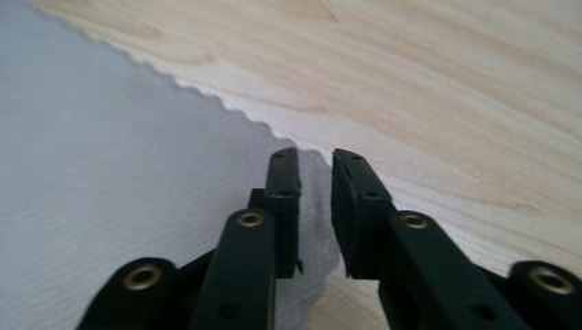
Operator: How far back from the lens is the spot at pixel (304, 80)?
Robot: About 0.158 m from the camera.
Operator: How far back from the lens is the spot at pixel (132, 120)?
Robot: About 0.140 m from the camera.
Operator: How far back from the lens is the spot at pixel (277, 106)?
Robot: About 0.151 m from the camera.
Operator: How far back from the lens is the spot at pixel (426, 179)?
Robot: About 0.144 m from the camera.
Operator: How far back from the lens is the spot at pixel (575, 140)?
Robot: About 0.161 m from the camera.
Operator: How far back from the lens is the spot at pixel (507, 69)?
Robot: About 0.176 m from the camera.
